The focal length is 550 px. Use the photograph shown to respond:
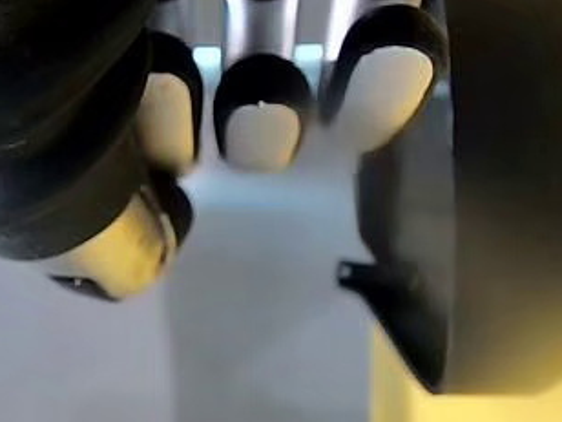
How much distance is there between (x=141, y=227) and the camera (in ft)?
0.34

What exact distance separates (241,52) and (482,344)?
152mm

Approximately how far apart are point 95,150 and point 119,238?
0.101 feet

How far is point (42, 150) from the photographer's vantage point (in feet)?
0.22

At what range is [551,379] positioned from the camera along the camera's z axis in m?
0.25

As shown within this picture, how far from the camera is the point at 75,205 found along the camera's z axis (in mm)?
79

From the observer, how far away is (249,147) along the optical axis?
0.13 meters

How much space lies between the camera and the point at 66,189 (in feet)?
0.24

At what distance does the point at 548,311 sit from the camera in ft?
0.75

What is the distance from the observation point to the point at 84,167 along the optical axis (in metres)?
0.07

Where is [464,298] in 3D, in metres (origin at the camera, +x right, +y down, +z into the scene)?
(0.064, 0.031, 0.219)

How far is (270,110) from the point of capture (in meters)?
0.12

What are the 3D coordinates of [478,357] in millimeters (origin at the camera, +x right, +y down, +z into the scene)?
(68, 51, 219)

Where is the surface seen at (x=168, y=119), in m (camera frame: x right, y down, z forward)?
(-0.022, -0.019, 0.109)
